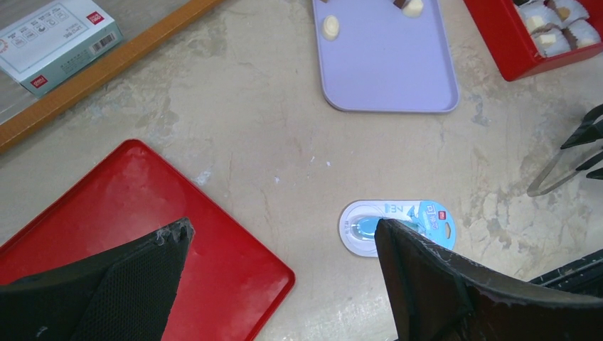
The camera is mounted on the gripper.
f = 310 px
If you use the red tray @ <132, 195> as a reference, is the lavender tray @ <386, 60> on the left or the right in the photo? Return JSON.

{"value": "right"}

As the frame is displayed, does the lavender tray @ <386, 60> sit down or up from the red tray @ <132, 195>? Return JSON.

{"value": "up"}

Does a forward move of 80 cm take the gripper's fingertips past the lavender tray @ <386, 60>? Return JSON.

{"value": true}

